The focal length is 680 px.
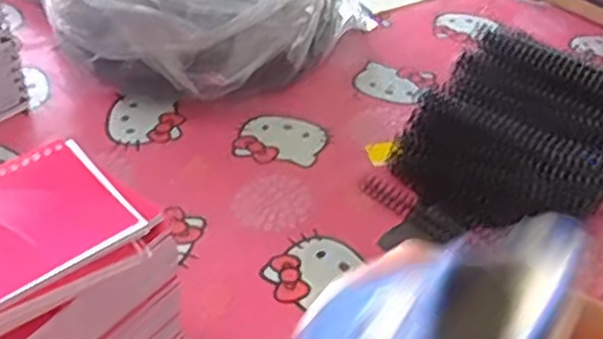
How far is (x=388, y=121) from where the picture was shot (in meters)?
0.664

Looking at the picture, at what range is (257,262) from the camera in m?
0.523

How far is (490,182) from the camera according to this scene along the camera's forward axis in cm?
55.8

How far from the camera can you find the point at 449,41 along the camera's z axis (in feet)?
2.587

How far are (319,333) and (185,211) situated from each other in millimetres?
309

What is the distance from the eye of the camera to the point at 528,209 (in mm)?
544

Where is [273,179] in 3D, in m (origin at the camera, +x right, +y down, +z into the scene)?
(-0.025, 0.008, 0.592)

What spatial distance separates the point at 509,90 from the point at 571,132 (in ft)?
0.211

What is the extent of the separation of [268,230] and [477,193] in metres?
0.172

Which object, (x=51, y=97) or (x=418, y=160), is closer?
(x=418, y=160)

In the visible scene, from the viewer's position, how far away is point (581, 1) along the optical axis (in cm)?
83.6

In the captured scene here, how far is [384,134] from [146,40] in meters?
0.235

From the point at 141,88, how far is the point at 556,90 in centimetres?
38.1

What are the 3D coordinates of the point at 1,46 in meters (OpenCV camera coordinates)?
(-0.266, -0.109, 0.596)

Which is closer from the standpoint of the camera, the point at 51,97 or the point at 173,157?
the point at 173,157

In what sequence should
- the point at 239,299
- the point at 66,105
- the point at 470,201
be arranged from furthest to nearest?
the point at 66,105
the point at 470,201
the point at 239,299

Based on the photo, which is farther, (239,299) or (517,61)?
(517,61)

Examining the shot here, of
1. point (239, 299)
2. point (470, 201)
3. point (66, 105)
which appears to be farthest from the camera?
point (66, 105)

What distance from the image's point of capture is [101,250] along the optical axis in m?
0.331

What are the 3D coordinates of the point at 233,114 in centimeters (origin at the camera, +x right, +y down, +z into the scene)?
(-6.6, -5.3, 65.7)

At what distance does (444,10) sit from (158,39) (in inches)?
16.05

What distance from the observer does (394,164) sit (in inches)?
23.24

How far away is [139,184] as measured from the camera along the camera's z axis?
574 millimetres
